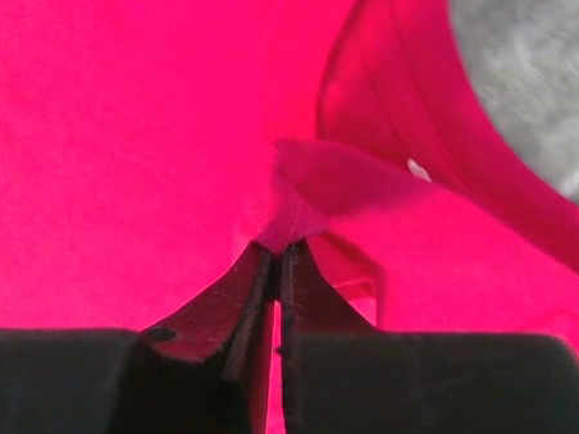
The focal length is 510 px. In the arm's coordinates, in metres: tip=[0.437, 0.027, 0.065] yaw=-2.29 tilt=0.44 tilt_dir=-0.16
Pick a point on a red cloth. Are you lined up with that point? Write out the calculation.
Red cloth: at (144, 74)
Where the gripper would land: (302, 197)
Error right in the picture ≈ -0.067 m
Error up in the picture ≈ 0.032 m
Picture right, in the arm's axes = (cos(yaw), sin(yaw)) = (cos(-2.29), sin(-2.29)) = (-0.659, -0.752)
Picture up, in the arm's axes = (-sin(yaw), cos(yaw)) = (0.752, -0.659)
Move = error right × picture right + error up × picture up = -0.067 × (-0.659, -0.752) + 0.032 × (0.752, -0.659) = (0.068, 0.029) m
Target = tip + move = (0.437, 0.027) + (0.068, 0.029) = (0.505, 0.056) m
Distance to move = √(0.068² + 0.029²) = 0.074 m
Lined up (within 0.02 m)? 0.074 ≥ 0.02, so no
